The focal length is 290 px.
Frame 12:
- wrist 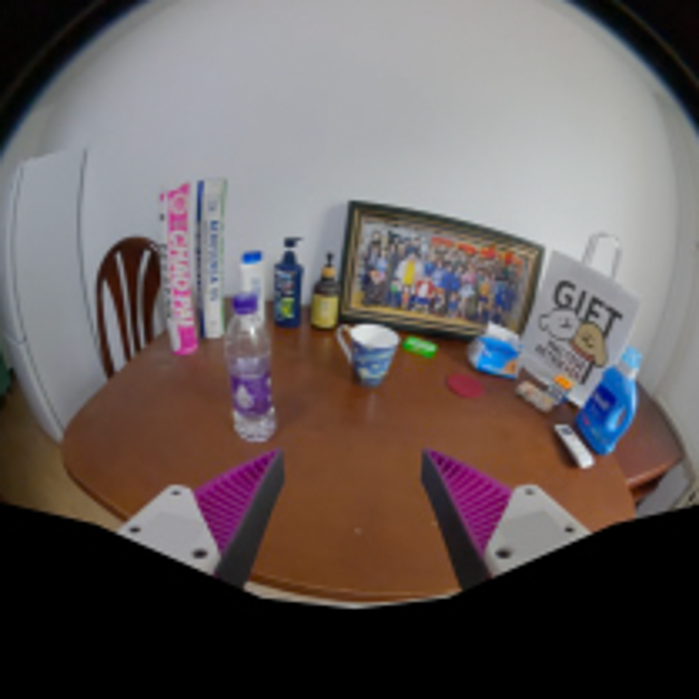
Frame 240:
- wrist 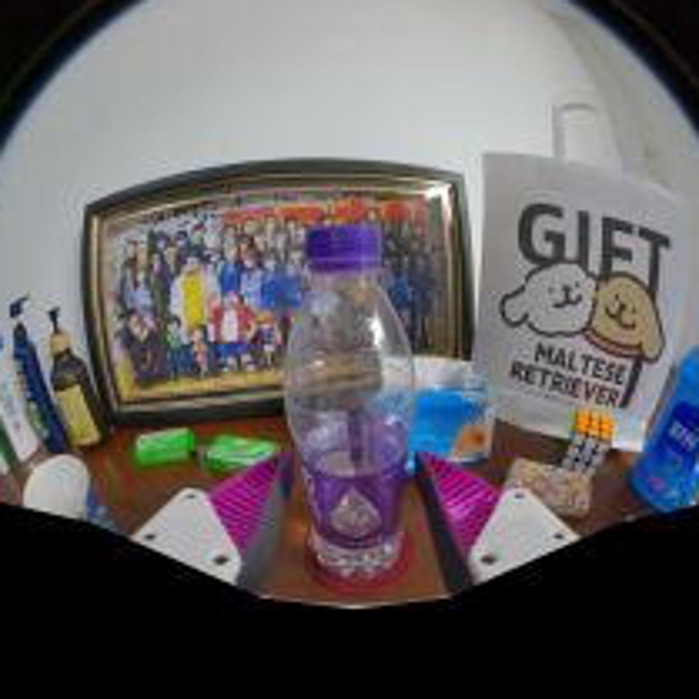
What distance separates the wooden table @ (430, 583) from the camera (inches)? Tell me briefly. That's 6.4 in.
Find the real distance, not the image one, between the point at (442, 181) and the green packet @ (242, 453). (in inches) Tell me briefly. Just about 18.2 in.
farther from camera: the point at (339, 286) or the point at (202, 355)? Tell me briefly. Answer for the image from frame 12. It's the point at (339, 286).
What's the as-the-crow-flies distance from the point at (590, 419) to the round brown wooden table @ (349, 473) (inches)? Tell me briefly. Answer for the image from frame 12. Roughly 22.2 in.
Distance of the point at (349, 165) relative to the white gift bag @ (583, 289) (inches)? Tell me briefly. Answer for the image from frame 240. I get 13.2 in.
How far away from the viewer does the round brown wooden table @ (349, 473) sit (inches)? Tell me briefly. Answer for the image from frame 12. That's 16.2 in.
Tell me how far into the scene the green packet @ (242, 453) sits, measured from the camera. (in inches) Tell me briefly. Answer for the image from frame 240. Roughly 11.3 in from the viewpoint.
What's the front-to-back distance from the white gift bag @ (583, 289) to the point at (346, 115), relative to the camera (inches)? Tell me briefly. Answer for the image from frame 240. Roughly 5.6 in.
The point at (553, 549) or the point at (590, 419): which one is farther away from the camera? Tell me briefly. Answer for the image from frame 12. The point at (590, 419), by depth.
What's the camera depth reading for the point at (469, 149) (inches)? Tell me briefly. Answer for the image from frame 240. 18.1 in.
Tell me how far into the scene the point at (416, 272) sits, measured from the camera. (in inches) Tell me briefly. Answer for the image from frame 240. The point at (416, 272) sits about 16.4 in away.
